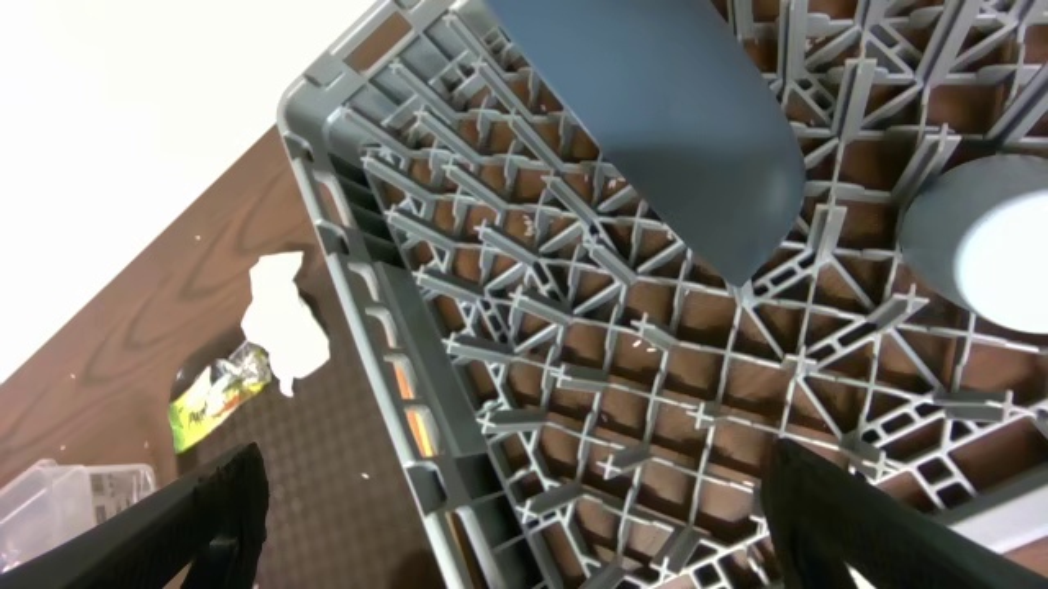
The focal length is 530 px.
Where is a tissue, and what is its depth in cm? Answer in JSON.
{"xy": [282, 328], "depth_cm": 49.3}
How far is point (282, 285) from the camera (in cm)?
49.6
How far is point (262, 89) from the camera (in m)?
0.544
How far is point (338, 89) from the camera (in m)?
0.444
